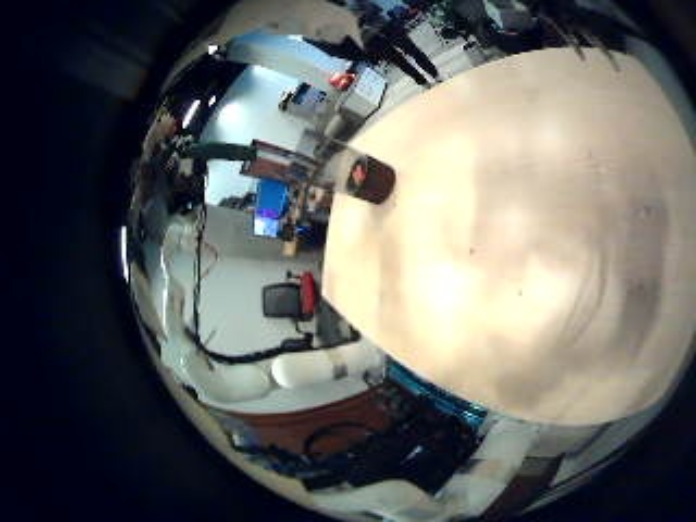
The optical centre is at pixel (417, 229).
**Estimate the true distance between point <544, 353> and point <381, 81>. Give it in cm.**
Best guess: 355.0 cm.

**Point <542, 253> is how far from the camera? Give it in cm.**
Point <542, 253> sits about 18.6 cm away.

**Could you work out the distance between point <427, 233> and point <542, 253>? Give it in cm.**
That's roughly 20.4 cm.

